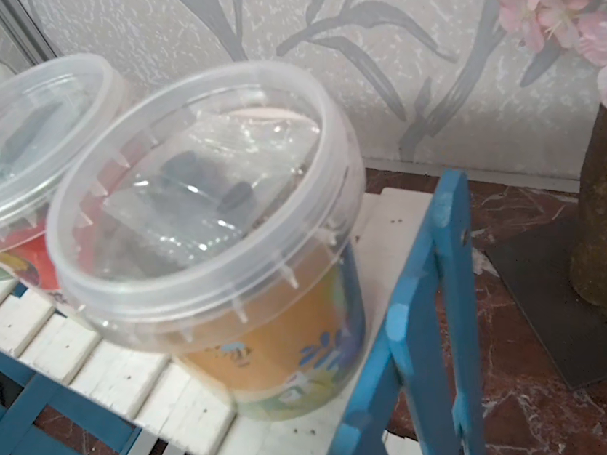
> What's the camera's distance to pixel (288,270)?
~93 mm
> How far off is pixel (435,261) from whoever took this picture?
~152 mm
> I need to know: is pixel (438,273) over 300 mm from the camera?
no
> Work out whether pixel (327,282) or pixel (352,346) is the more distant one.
pixel (352,346)
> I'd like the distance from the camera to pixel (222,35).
~615 mm
